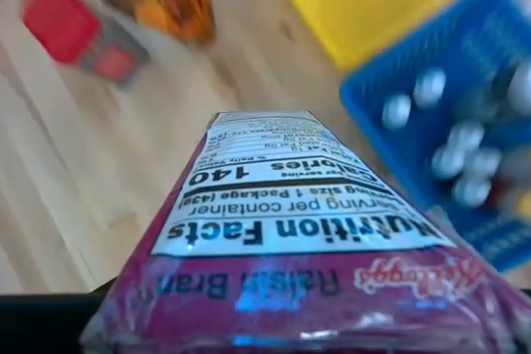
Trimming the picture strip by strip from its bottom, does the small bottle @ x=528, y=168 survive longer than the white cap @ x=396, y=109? no
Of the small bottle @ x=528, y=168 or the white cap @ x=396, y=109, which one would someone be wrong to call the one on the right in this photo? the white cap
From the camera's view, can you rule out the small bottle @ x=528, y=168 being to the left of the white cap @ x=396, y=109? yes
